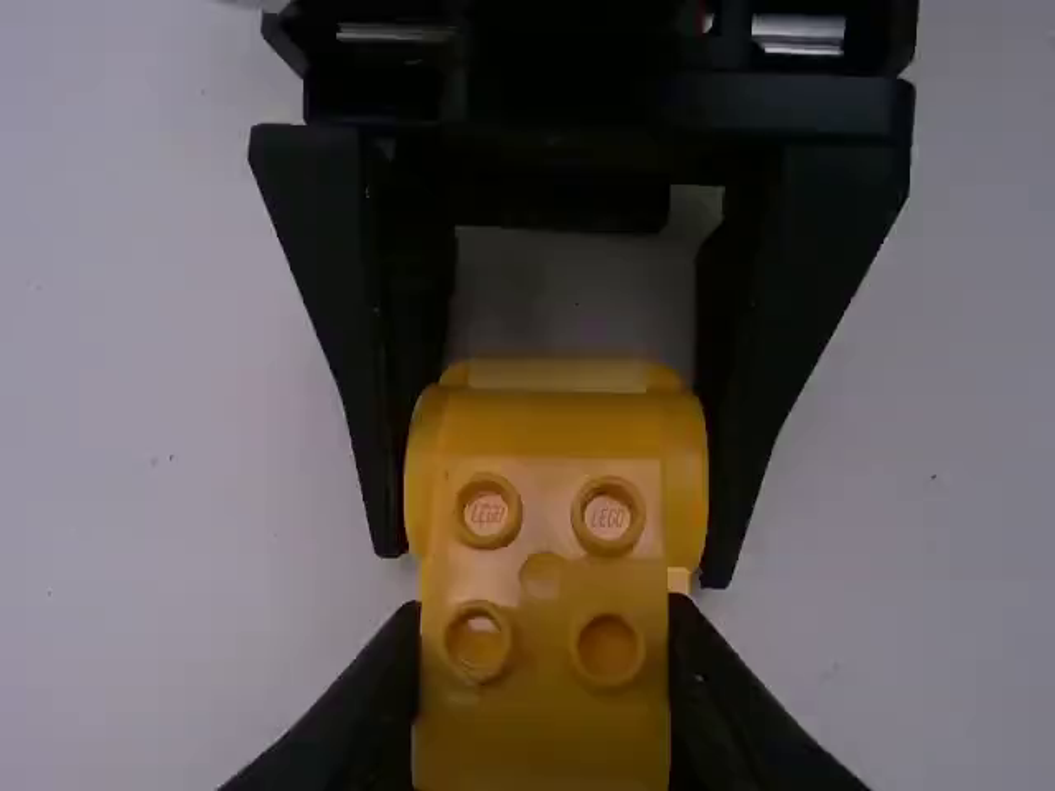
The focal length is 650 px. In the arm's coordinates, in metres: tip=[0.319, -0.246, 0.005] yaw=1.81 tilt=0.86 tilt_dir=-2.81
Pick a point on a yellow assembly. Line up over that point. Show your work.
Yellow assembly: at (544, 569)
Where the gripper would land: (544, 635)
Error right in the image ~ 0.002 m
Error up in the image ~ 0.008 m
Image right, in the arm's axes = (cos(yaw), sin(yaw)) = (cos(1.81), sin(1.81)) = (-0.237, 0.972)
Image up, in the arm's axes = (-sin(yaw), cos(yaw)) = (-0.972, -0.237)
Move = error right * image right + error up * image up = 0.002 * (-0.237, 0.972) + 0.008 * (-0.972, -0.237) = (-0.008, 0.000) m
Target = tip + move = (0.319, -0.246) + (-0.008, 0.000) = (0.311, -0.246) m
Distance to move = sqrt((-0.008)**2 + 0.000**2) = 0.008 m
Lined up before the move (within 0.02 m)? 0.008 < 0.02, so yes
